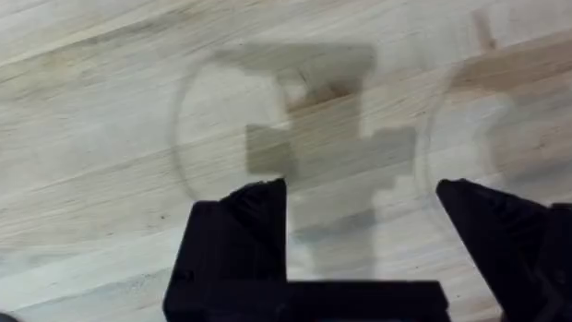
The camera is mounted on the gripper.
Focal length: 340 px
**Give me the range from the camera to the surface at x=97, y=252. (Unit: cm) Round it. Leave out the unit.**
41

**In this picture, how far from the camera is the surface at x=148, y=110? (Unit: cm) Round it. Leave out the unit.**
38

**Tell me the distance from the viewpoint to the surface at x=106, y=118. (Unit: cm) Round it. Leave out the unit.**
38

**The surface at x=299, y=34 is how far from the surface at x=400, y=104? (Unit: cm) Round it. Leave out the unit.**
14

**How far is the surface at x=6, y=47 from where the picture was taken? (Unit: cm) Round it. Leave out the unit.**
37

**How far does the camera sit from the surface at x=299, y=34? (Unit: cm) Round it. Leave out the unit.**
36

